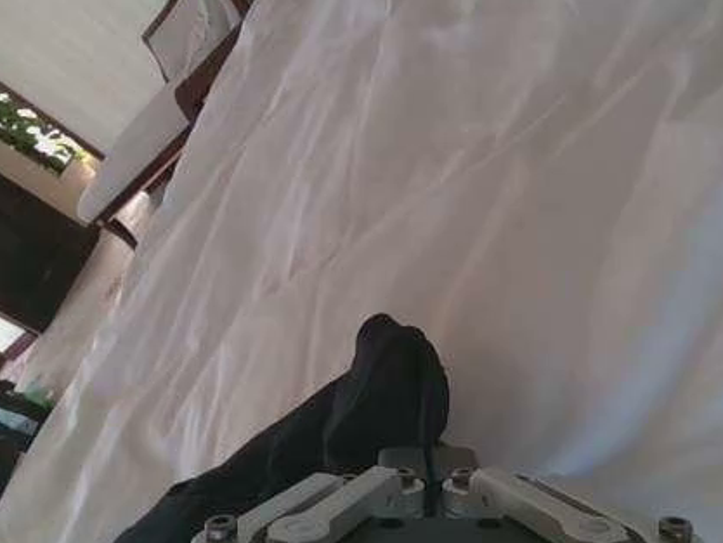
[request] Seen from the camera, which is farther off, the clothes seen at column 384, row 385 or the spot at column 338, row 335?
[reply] the spot at column 338, row 335
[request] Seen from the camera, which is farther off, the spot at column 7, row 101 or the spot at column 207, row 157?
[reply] the spot at column 7, row 101
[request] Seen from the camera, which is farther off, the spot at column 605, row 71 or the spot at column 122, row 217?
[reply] the spot at column 122, row 217
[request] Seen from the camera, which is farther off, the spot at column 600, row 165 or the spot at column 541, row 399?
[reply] the spot at column 600, row 165
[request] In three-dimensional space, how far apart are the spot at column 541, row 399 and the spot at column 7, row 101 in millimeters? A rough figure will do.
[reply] about 5219 mm
